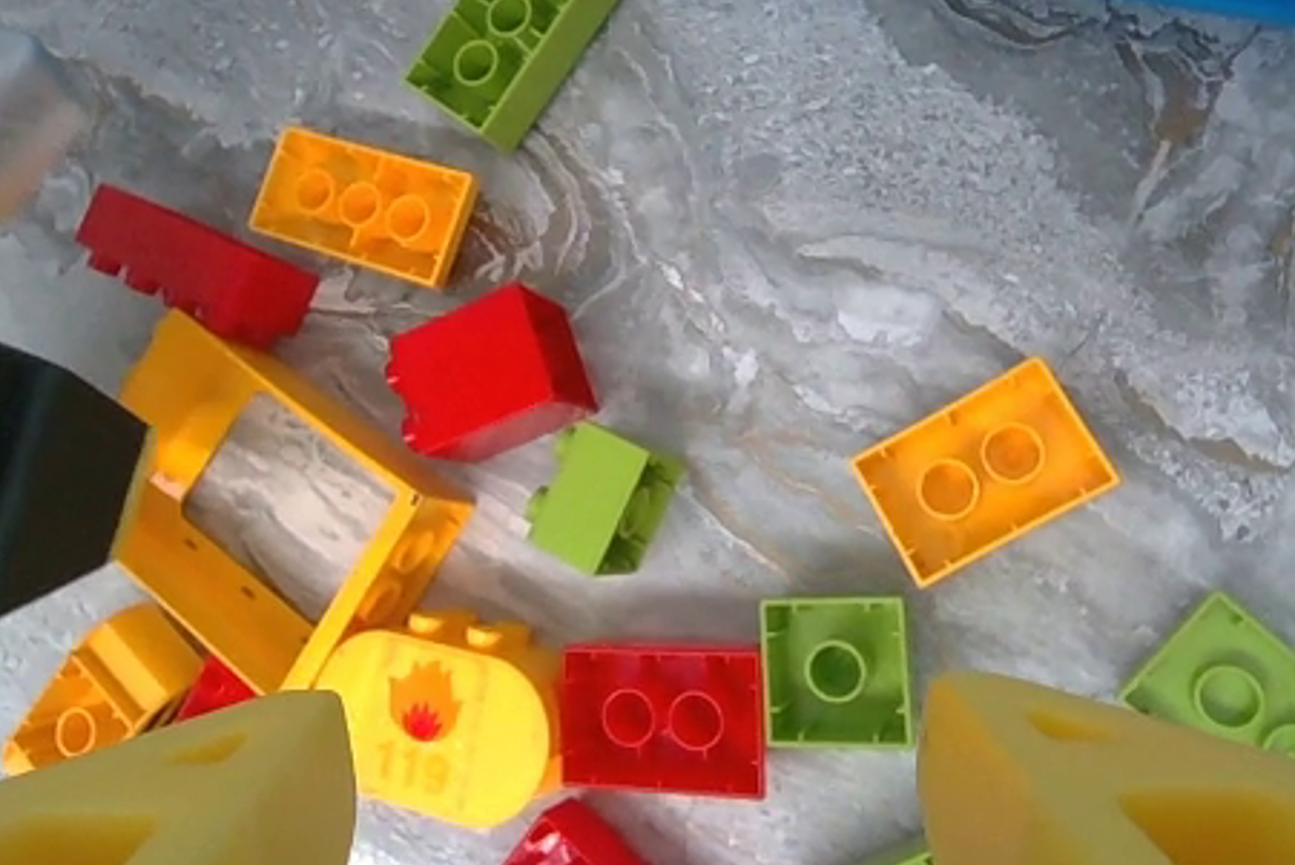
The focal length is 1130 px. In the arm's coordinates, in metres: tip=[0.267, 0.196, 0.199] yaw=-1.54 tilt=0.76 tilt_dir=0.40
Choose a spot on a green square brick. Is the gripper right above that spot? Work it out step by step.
Green square brick: at (837, 668)
Spot straight below the gripper: (881, 649)
Error right in the picture ≈ -0.011 m
Error up in the picture ≈ -0.004 m
Picture right, in the arm's axes = (cos(yaw), sin(yaw)) = (cos(-1.54), sin(-1.54)) = (0.031, -1.000)
Picture up, in the arm's axes = (-sin(yaw), cos(yaw)) = (1.000, 0.031)
Move = error right × picture right + error up × picture up = -0.011 × (0.031, -1.000) + (-0.004) × (1.000, 0.031) = (-0.004, 0.011) m
Goal = tip + move = (0.267, 0.196) + (-0.004, 0.011) = (0.263, 0.207) m
Distance to move = √((-0.004)² + 0.011²) = 0.012 m
Lined up (within 0.02 m)? 0.012 < 0.02, so yes
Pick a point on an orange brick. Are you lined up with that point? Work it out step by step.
Orange brick: at (986, 469)
Spot straight below the gripper: (881, 649)
Error right in the picture ≈ 0.025 m
Error up in the picture ≈ 0.037 m
Picture right, in the arm's axes = (cos(yaw), sin(yaw)) = (cos(-1.54), sin(-1.54)) = (0.031, -1.000)
Picture up, in the arm's axes = (-sin(yaw), cos(yaw)) = (1.000, 0.031)
Move = error right × picture right + error up × picture up = 0.025 × (0.031, -1.000) + 0.037 × (1.000, 0.031) = (0.038, -0.024) m
Goal = tip + move = (0.267, 0.196) + (0.038, -0.024) = (0.305, 0.172) m
Distance to move = √(0.038² + (-0.024)²) = 0.045 m
Lined up (within 0.02 m)? 0.045 ≥ 0.02, so no
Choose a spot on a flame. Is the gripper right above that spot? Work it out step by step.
Flame: at (437, 714)
Spot straight below the gripper: (881, 649)
Error right in the picture ≈ -0.101 m
Error up in the picture ≈ -0.014 m
Picture right, in the arm's axes = (cos(yaw), sin(yaw)) = (cos(-1.54), sin(-1.54)) = (0.031, -1.000)
Picture up, in the arm's axes = (-sin(yaw), cos(yaw)) = (1.000, 0.031)
Move = error right × picture right + error up × picture up = -0.101 × (0.031, -1.000) + (-0.014) × (1.000, 0.031) = (-0.017, 0.101) m
Goal = tip + move = (0.267, 0.196) + (-0.017, 0.101) = (0.250, 0.297) m
Distance to move = √((-0.017)² + 0.101²) = 0.102 m
Lined up (within 0.02 m)? 0.102 ≥ 0.02, so no
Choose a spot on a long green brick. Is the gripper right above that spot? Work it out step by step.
Long green brick: at (524, 15)
Spot straight below the gripper: (881, 649)
Error right in the picture ≈ -0.086 m
Error up in the picture ≈ 0.170 m
Picture right, in the arm's axes = (cos(yaw), sin(yaw)) = (cos(-1.54), sin(-1.54)) = (0.031, -1.000)
Picture up, in the arm's axes = (-sin(yaw), cos(yaw)) = (1.000, 0.031)
Move = error right × picture right + error up × picture up = -0.086 × (0.031, -1.000) + 0.170 × (1.000, 0.031) = (0.167, 0.091) m
Goal = tip + move = (0.267, 0.196) + (0.167, 0.091) = (0.434, 0.287) m
Distance to move = √(0.167² + 0.091²) = 0.190 m
Lined up (within 0.02 m)? 0.190 ≥ 0.02, so no
